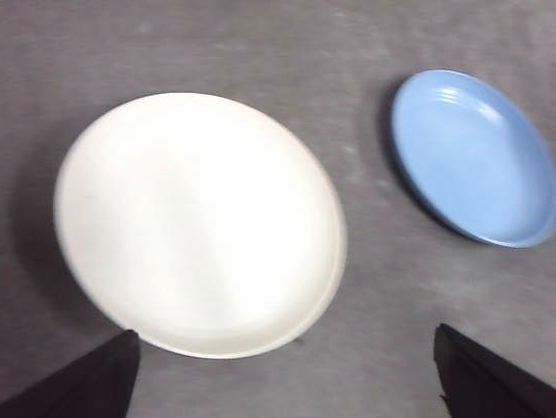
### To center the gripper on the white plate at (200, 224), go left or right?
Left.

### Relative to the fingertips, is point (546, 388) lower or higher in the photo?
Lower.

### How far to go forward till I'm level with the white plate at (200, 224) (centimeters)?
About 22.3 cm.

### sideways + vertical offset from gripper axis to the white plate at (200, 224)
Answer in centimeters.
Left by 6.8 cm, down by 4.8 cm.

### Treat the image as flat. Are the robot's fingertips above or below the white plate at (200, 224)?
Below.

